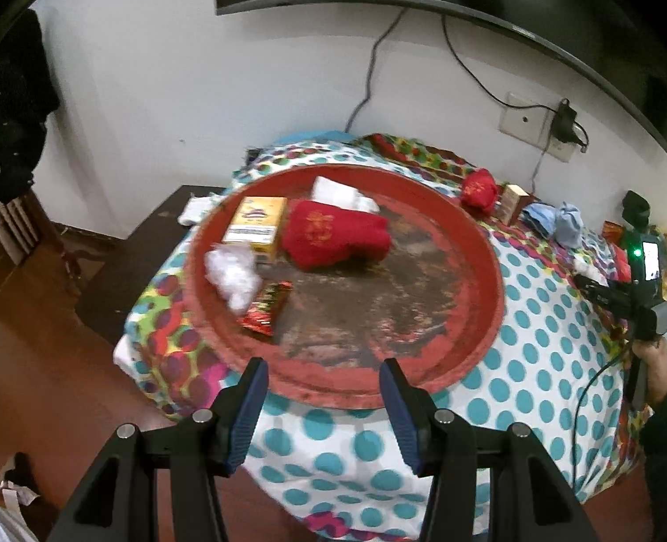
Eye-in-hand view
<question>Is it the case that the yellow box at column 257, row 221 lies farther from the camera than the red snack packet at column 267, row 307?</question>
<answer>yes</answer>
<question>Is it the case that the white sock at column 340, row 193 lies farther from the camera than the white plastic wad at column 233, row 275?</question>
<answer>yes</answer>
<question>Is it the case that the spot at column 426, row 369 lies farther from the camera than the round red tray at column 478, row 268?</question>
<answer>no</answer>
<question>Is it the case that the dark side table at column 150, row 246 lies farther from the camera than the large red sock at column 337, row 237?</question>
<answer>yes</answer>
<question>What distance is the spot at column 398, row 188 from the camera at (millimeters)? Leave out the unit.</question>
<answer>368</answer>
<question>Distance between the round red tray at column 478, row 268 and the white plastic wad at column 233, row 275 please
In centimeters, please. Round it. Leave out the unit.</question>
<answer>26</answer>
